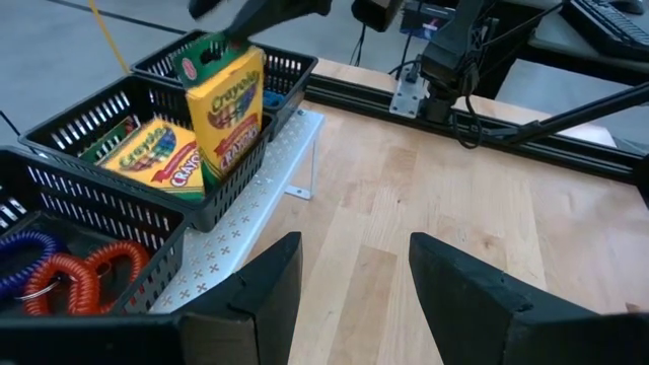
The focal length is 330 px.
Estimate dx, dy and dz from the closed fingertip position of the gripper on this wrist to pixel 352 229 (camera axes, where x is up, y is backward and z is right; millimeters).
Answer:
(-39, -328, 23)

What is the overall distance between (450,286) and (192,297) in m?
0.19

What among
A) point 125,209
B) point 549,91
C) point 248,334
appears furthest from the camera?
point 549,91

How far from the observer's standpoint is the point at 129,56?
2254 millimetres

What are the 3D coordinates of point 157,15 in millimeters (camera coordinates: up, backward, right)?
(1421, -2715, -1415)

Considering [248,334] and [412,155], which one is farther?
[412,155]

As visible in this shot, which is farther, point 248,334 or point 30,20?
point 30,20

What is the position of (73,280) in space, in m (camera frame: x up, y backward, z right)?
(-0.060, -0.206, -0.161)

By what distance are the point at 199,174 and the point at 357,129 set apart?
15.00 inches

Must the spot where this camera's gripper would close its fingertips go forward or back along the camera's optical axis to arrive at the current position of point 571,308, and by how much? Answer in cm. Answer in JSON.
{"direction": "back", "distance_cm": 5.0}

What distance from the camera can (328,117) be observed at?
605 mm

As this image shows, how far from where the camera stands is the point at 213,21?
2735 mm

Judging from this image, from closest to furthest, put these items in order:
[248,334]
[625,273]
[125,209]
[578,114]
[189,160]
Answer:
[248,334] < [125,209] < [189,160] < [625,273] < [578,114]

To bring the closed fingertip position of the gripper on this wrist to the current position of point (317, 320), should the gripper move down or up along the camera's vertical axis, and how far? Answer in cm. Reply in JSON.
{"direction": "down", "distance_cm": 12.6}

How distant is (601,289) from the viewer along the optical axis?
16.08 inches

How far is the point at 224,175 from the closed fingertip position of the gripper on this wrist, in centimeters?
15.2

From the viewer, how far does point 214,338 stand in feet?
0.14

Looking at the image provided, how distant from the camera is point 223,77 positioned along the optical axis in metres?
0.18

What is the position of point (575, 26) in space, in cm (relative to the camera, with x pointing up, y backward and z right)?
(41.5, -84.7, 64.8)

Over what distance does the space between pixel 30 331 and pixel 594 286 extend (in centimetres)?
53.8

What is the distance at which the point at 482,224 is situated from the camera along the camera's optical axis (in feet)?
1.52

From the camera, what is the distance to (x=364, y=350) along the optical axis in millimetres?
335

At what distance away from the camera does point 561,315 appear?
2.21 inches

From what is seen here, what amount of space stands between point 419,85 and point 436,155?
0.19 m

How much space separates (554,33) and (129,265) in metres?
1.02

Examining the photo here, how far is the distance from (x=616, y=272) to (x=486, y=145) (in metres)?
0.26

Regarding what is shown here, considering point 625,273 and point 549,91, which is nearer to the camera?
point 625,273
